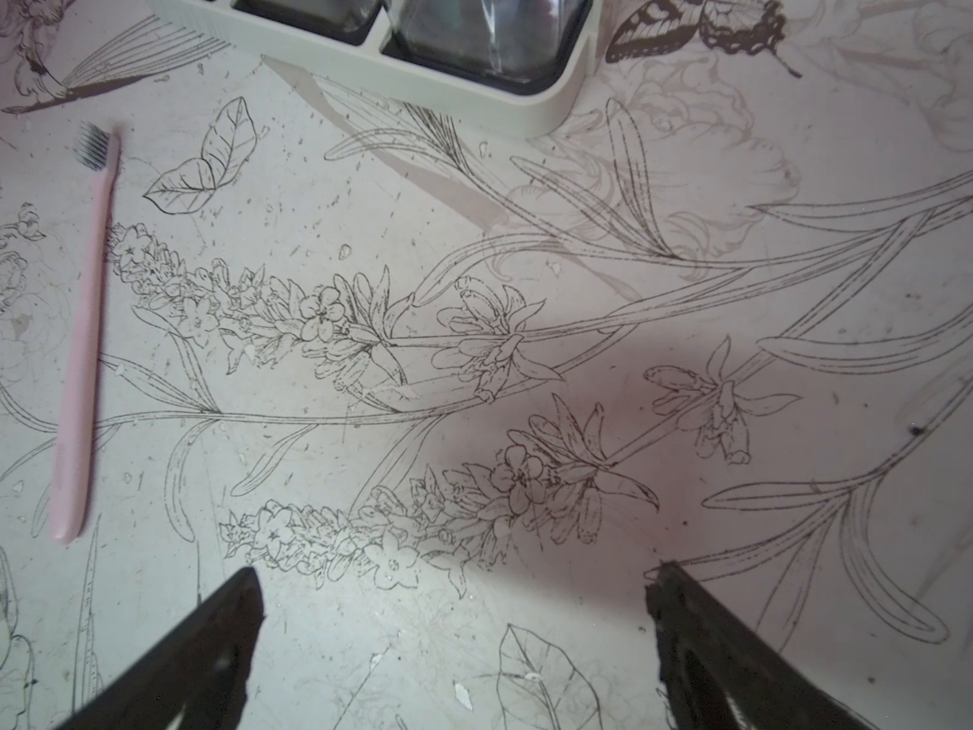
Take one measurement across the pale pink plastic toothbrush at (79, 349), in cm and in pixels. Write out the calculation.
Physical size ≈ 18.1 cm
Endpoints: (62, 543), (100, 129)
Apparent size = √((100 - 62)² + (543 - 129)²) = 416 px
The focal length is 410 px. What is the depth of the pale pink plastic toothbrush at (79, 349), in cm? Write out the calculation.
Depth = focal length × physical size / apparent size = 410 × 18.1 / 416 = 17.8 cm
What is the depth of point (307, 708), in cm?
15.6
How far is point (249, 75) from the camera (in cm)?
19.6
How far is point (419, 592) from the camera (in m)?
0.152
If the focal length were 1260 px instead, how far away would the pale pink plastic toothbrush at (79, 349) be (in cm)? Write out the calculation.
Depth = focal length × physical size / apparent size = 1260 × 18.1 / 416 = 54.8 cm
